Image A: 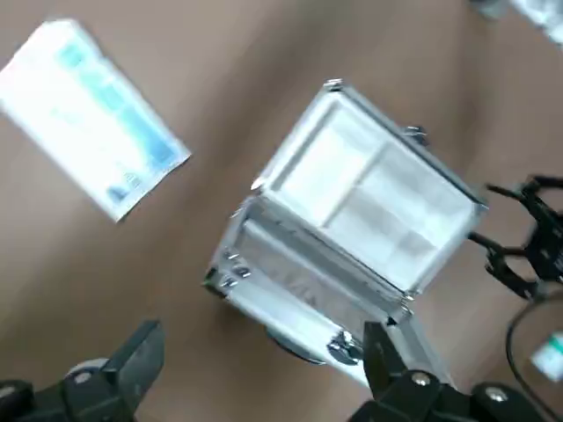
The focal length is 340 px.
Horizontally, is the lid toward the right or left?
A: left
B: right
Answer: B
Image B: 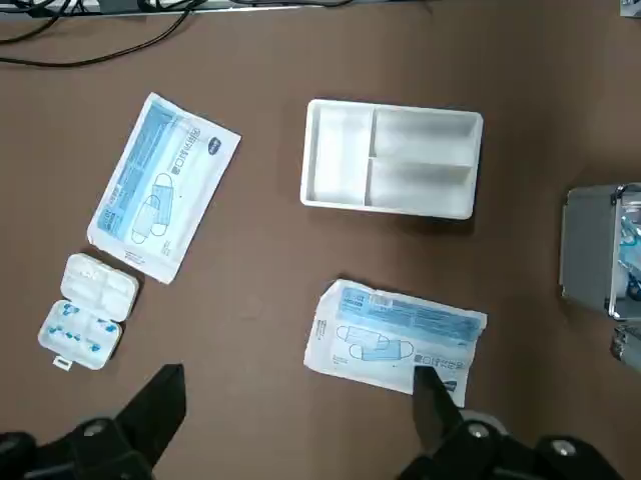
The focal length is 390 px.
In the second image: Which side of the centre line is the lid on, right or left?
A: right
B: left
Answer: B
